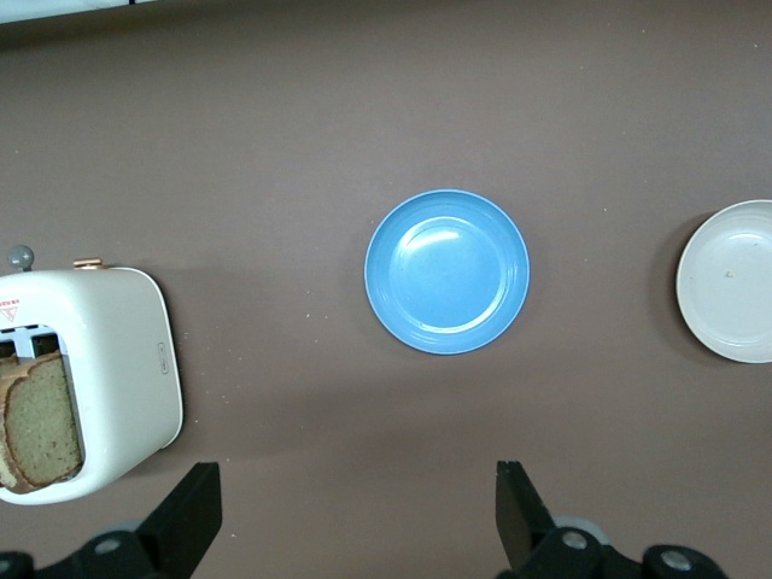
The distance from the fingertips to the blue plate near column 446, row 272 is 0.433 meters.
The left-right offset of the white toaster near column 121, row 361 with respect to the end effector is 0.267 meters left.
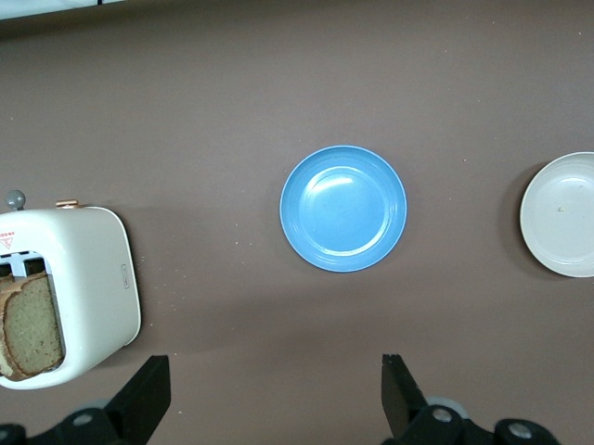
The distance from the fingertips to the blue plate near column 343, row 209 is 0.433 meters.
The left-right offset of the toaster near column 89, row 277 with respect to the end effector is 0.267 meters left.
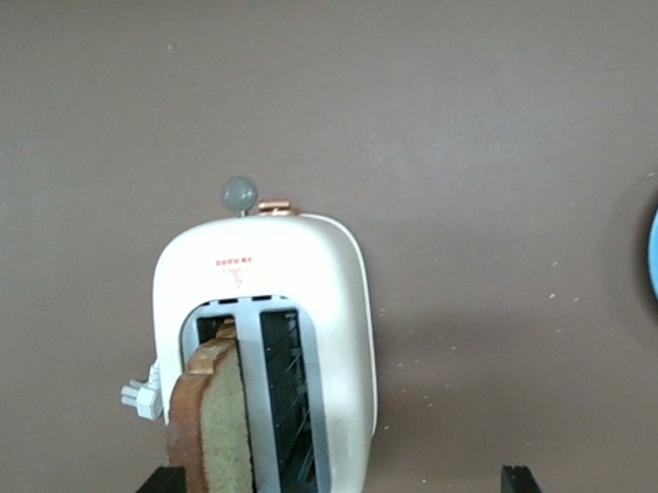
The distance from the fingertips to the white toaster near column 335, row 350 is 0.183 meters.
